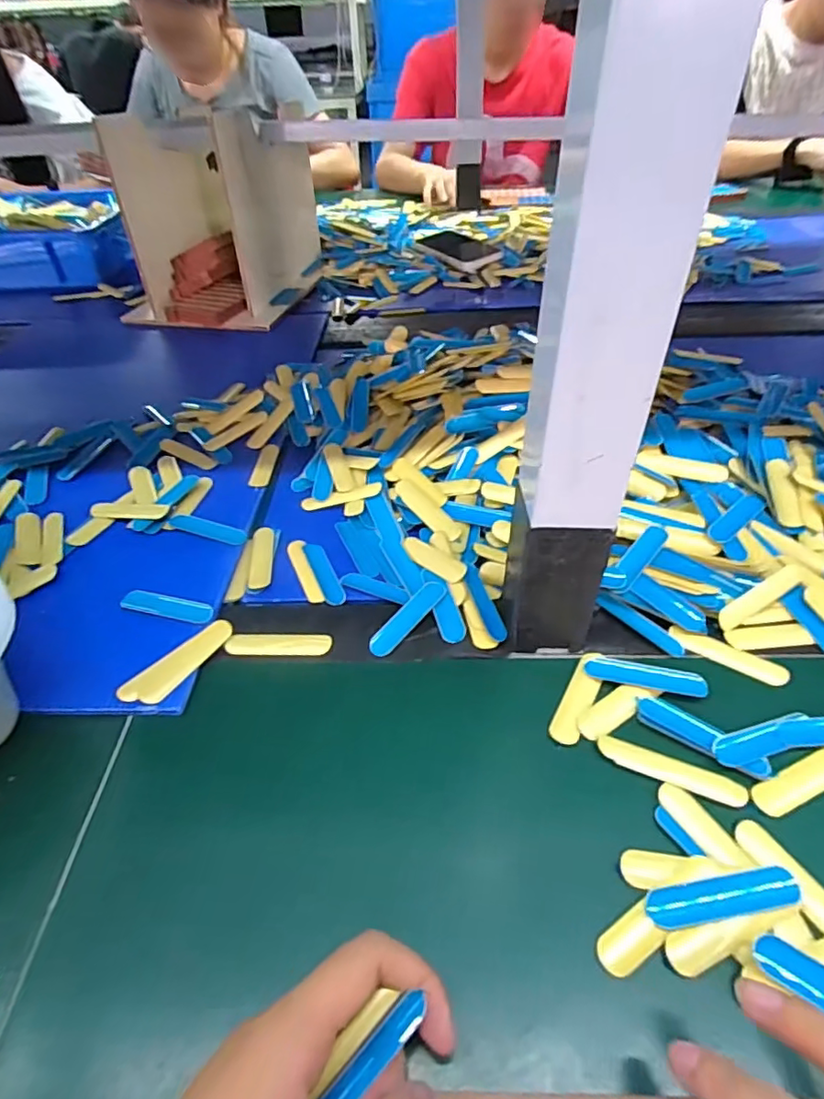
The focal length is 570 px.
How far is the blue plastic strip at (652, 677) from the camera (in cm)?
31.2
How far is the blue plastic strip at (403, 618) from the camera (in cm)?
35.0
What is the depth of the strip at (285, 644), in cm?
34.1
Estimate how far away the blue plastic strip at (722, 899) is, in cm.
23.2
